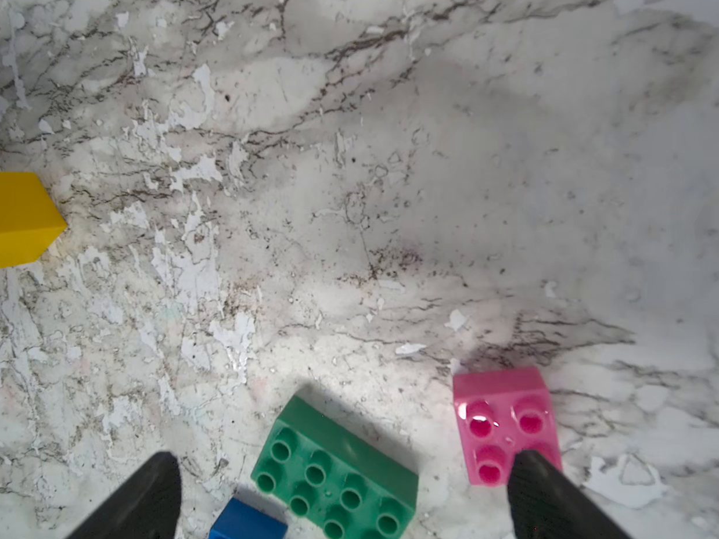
[INFO] the pink brick at [503, 403] offset left or right of the gripper: 57 mm right
[INFO] gripper lateral delta to the yellow brick at [8, 202]: 151 mm left
[INFO] the yellow brick at [8, 202] forward offset from the jaw tips along the approach axis: 106 mm
[INFO] delta to the green brick at [337, 481] (gripper frame): 1 mm right / 58 mm down / 40 mm forward
